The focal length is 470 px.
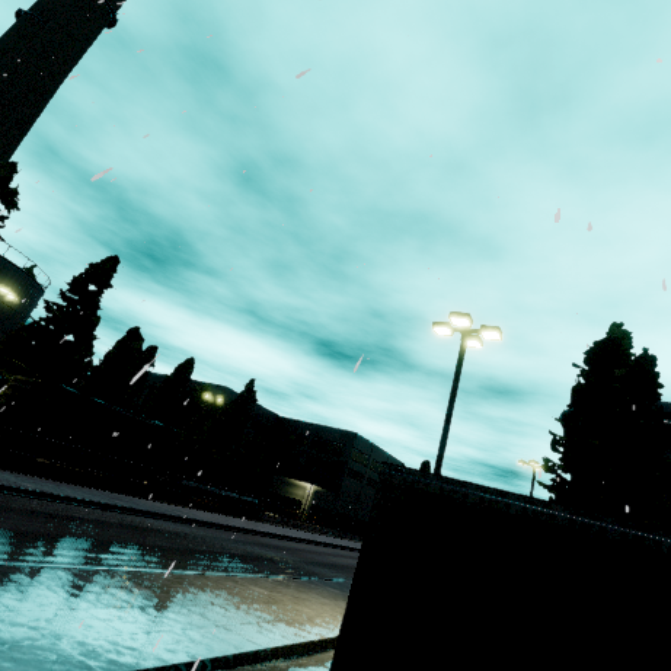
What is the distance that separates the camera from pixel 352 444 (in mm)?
79353

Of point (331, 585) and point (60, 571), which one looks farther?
point (331, 585)

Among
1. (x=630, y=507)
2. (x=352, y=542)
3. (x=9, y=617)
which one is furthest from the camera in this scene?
(x=352, y=542)

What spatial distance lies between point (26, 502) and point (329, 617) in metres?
14.0

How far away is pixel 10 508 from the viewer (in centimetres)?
1877

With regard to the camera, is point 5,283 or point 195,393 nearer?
point 5,283

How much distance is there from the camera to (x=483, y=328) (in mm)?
15787

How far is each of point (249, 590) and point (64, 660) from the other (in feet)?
28.8

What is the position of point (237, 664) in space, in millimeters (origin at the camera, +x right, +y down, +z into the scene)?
(-1763, 6223, 9590)

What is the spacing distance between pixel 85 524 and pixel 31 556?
7240 millimetres

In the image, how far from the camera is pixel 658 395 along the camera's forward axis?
65.2 feet

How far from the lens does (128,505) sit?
28.0 metres

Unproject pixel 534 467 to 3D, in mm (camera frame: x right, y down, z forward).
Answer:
(14911, 9740, 33934)

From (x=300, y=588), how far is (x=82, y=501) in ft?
42.4

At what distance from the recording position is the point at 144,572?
13.7m

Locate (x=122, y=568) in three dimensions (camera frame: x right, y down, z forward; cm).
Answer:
(-547, 609, 1338)

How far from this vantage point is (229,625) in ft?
36.6

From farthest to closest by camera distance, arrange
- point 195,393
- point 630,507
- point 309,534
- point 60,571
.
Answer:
point 195,393, point 309,534, point 630,507, point 60,571

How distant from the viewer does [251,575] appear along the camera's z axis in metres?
17.7

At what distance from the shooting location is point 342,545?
48924 millimetres

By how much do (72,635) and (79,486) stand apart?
24742mm

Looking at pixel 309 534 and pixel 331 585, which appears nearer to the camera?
pixel 331 585

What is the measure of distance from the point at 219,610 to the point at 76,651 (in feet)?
16.2
